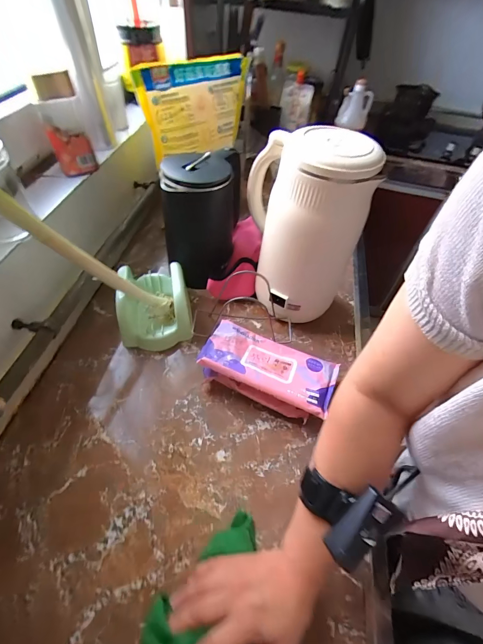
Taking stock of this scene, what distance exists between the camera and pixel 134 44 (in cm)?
74.1

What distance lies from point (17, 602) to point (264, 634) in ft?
0.895

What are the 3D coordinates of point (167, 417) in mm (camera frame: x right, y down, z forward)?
(-115, 149, 469)

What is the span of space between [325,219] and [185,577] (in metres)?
0.489

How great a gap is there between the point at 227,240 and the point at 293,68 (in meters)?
0.891

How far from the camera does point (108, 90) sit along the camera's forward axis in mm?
662

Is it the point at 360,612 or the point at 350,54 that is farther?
the point at 350,54

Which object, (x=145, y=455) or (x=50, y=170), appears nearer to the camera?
(x=145, y=455)

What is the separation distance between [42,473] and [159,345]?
0.816ft

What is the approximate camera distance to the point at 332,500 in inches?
11.61

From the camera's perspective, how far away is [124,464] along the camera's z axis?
16.53 inches

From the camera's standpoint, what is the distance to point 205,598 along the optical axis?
0.303 meters

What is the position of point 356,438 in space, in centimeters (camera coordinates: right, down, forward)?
(11.2, 11.5, 29.6)

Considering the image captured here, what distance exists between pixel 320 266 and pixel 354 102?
78.7 cm

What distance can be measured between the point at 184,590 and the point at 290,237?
45.7 centimetres

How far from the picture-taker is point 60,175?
582 millimetres

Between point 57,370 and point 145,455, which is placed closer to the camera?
point 145,455

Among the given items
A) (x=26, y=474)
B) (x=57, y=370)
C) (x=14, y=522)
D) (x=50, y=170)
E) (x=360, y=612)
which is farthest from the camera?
(x=50, y=170)

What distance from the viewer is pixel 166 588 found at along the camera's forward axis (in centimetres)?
33.2

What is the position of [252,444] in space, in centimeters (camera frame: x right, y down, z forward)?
(1.6, 18.4, 45.2)

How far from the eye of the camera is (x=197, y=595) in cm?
30.7

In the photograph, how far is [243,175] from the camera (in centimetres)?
104.7

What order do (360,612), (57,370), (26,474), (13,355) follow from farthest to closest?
1. (57,370)
2. (13,355)
3. (26,474)
4. (360,612)
